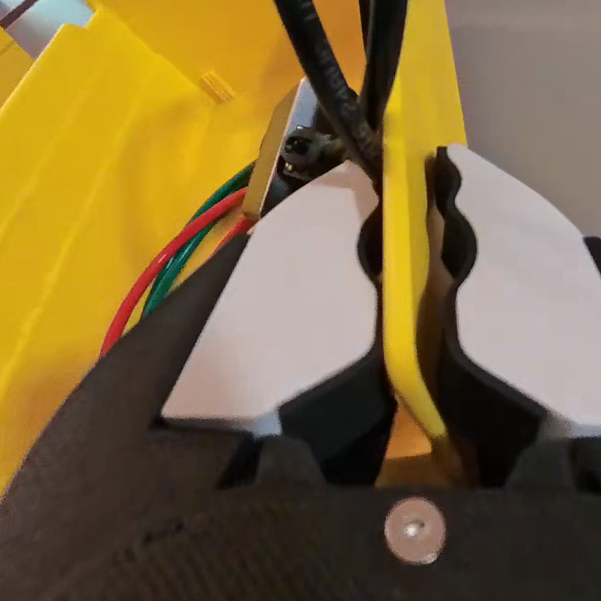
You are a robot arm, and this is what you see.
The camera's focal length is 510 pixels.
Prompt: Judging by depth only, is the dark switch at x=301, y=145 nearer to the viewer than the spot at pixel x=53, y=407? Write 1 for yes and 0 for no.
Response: 1

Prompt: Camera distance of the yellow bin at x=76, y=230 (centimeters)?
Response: Roughly 28.1 centimeters from the viewpoint.

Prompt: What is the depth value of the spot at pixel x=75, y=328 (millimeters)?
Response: Roughly 271 millimeters from the viewpoint.

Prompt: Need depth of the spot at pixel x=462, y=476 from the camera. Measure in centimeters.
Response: The spot at pixel x=462, y=476 sits about 10.7 centimeters away.

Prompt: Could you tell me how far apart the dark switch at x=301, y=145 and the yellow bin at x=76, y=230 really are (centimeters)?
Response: They're about 13.4 centimeters apart.

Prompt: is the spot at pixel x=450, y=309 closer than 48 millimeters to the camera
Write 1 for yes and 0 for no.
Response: 0

